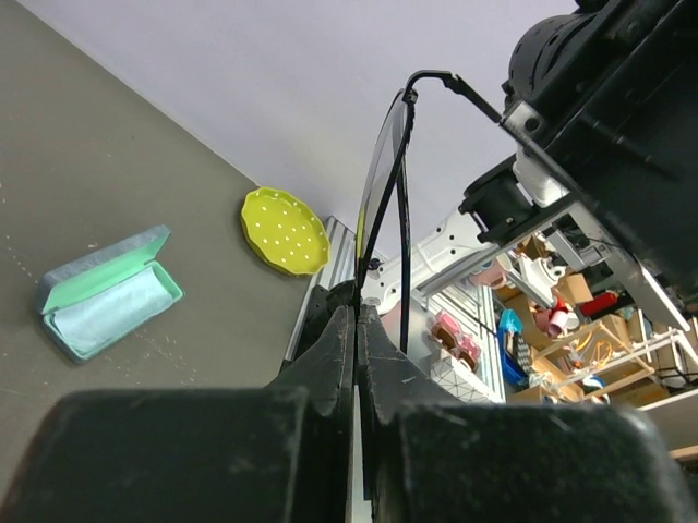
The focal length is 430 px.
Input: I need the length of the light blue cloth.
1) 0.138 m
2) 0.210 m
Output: 1
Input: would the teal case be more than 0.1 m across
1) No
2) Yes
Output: 2
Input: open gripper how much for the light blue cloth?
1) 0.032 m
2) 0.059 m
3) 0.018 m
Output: 2
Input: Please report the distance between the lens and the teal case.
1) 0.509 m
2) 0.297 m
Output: 1
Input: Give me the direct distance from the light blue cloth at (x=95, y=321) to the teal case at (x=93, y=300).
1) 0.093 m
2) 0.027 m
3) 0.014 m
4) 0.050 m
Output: 2
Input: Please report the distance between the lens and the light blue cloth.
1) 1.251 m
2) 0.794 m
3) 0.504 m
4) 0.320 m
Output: 3
